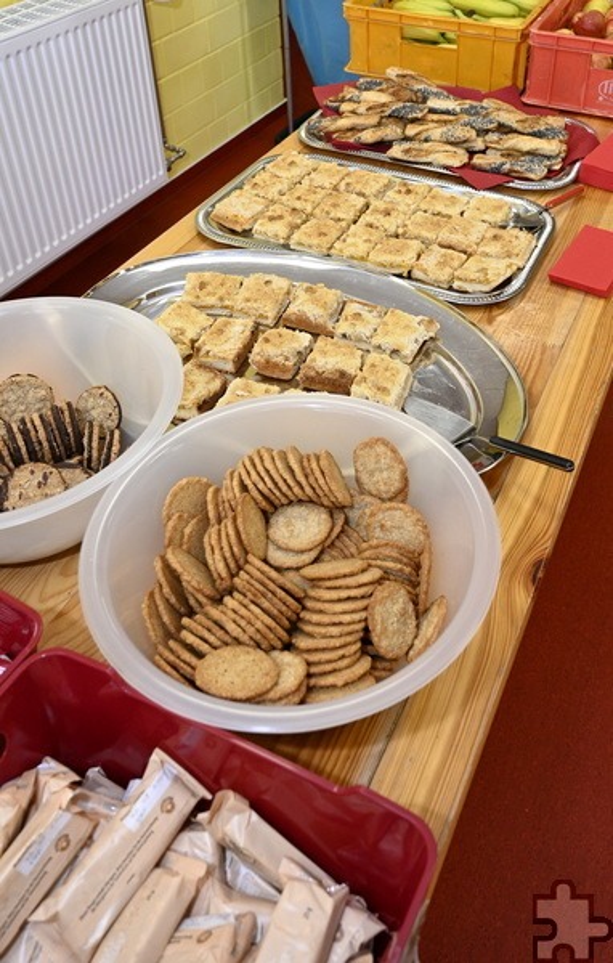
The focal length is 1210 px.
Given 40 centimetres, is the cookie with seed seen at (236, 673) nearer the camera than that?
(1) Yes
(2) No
2
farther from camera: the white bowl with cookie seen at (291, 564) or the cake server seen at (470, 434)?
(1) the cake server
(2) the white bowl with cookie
1
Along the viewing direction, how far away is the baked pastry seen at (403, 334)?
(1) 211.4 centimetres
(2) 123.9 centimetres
2
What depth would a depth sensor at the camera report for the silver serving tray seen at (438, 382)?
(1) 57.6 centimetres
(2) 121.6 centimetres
2
